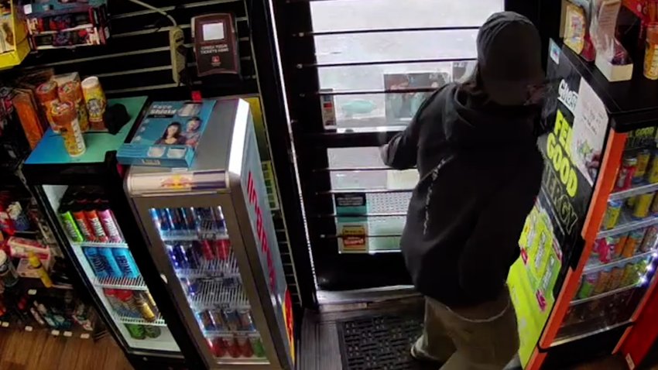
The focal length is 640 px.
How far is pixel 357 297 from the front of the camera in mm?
3340

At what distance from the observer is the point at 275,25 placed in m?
2.28

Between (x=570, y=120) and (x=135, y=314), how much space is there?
2029 mm

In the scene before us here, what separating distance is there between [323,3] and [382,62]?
30 cm

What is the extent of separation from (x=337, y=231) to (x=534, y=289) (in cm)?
93

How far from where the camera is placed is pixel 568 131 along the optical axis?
7.52 feet

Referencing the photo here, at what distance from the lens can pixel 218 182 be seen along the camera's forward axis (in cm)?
204

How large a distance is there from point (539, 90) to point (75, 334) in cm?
271

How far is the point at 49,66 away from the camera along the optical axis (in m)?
2.38

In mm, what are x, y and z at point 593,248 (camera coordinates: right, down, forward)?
(1049, 253, 2525)

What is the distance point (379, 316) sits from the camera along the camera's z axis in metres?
3.24

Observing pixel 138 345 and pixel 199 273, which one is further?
pixel 138 345

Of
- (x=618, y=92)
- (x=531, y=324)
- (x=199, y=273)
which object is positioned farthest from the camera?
(x=531, y=324)

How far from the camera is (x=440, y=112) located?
2.01 m

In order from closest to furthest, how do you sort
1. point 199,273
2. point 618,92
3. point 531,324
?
point 618,92, point 199,273, point 531,324

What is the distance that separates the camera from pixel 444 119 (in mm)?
1891

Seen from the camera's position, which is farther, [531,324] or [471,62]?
[531,324]

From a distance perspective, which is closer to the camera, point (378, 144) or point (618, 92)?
point (618, 92)

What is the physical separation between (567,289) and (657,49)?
3.14 ft

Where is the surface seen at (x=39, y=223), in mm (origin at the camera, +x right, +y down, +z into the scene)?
(-1277, 169, 2811)

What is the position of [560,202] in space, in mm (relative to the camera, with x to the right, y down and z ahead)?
(890, 67, 2443)

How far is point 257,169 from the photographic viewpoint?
7.88ft

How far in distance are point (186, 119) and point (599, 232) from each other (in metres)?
1.55
